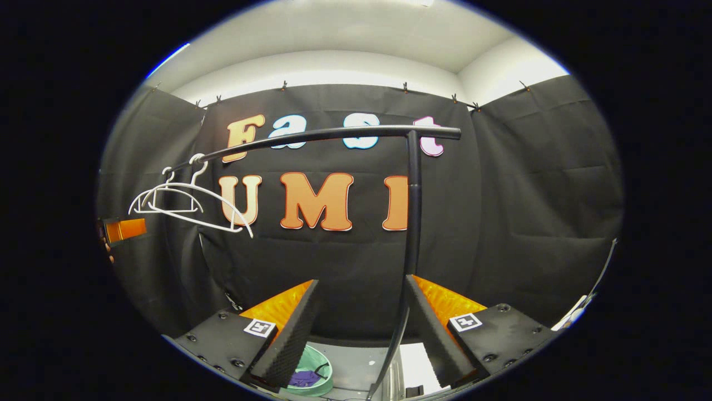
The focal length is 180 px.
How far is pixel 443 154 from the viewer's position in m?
0.872

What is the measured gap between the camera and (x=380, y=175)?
2.897ft

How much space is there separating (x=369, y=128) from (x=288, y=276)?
3.340ft

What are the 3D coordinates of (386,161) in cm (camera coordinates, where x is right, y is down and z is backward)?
(14.8, -24.8, -87.8)

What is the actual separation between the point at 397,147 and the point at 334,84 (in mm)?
627

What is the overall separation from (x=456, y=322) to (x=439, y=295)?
0.041 m

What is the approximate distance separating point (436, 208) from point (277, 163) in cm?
89.8

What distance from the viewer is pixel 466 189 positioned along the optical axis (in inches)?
34.75

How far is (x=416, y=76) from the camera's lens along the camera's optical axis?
944 mm

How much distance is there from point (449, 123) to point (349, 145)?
627 mm

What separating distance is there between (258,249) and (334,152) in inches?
30.11

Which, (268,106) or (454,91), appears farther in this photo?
(454,91)

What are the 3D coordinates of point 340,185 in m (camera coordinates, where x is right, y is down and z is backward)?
(-0.083, -0.111, -0.889)

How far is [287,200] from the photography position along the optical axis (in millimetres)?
886

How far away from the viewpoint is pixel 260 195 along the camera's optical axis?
0.880 metres

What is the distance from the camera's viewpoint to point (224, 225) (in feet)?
2.991

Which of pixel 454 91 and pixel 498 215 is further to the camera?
pixel 454 91

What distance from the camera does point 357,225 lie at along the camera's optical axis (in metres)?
0.899

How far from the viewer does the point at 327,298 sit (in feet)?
3.081

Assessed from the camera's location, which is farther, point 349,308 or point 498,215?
point 349,308

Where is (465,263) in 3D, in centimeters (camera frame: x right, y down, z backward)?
(67.2, 41.4, -90.4)
